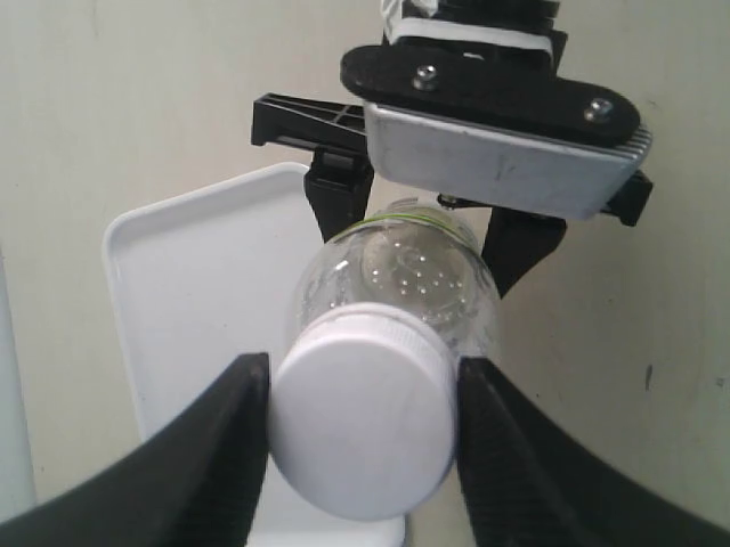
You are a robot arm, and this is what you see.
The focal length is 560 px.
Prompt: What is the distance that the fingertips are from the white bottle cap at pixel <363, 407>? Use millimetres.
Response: 13 mm

